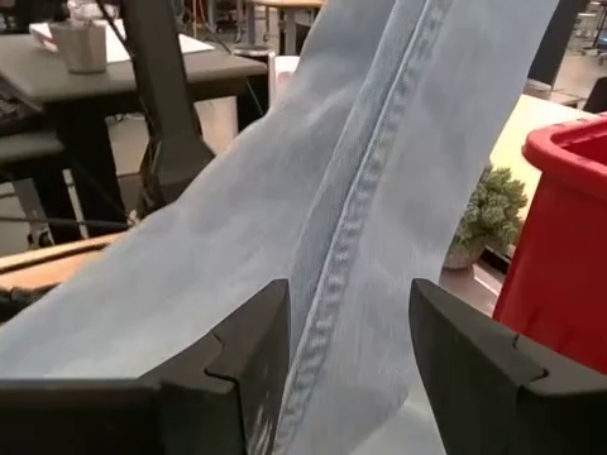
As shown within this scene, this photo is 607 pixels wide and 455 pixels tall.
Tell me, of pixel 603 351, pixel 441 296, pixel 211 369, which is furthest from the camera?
pixel 603 351

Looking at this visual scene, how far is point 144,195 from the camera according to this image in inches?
15.47

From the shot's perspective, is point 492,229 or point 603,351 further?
point 492,229

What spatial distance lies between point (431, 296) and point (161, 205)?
0.33 m

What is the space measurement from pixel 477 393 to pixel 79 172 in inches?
30.10

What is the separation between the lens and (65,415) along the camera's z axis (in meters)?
0.04

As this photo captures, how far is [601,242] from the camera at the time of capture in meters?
0.28

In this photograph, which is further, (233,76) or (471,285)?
(233,76)

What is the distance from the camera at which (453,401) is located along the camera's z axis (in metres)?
0.08

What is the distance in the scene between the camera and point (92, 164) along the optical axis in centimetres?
70.9

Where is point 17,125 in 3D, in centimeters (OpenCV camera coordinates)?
(-46.9, -16.7, 67.2)

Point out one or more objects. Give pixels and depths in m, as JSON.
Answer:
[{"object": "small green plant", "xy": [487, 216], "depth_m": 0.440}, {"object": "metal cup", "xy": [86, 46], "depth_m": 0.687}, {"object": "dark desk", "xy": [42, 76], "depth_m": 0.698}]

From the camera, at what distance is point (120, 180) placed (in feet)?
2.54

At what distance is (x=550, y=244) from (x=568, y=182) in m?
0.06

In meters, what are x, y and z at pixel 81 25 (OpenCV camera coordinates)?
(-0.363, -0.330, 0.670)

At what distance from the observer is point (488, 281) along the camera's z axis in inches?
19.79

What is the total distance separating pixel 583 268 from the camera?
11.95 inches

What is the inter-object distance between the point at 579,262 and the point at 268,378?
0.31 metres
